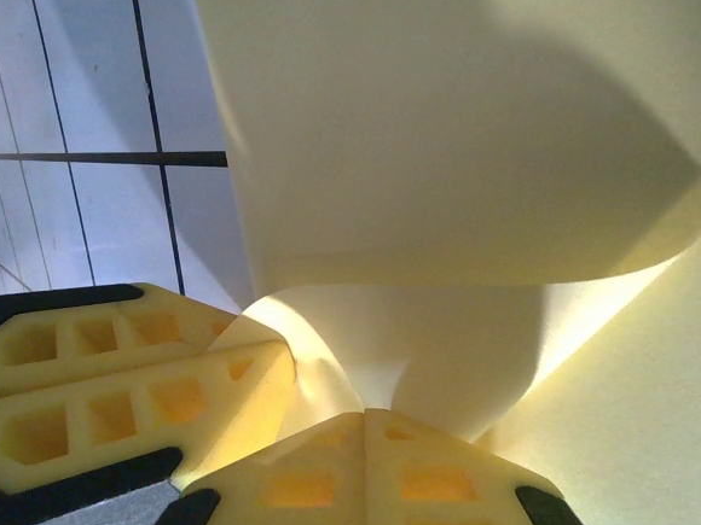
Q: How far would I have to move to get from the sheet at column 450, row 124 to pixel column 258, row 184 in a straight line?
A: 5.4 centimetres
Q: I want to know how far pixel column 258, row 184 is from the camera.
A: 11.2 centimetres
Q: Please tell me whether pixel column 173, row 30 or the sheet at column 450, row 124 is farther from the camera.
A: pixel column 173, row 30
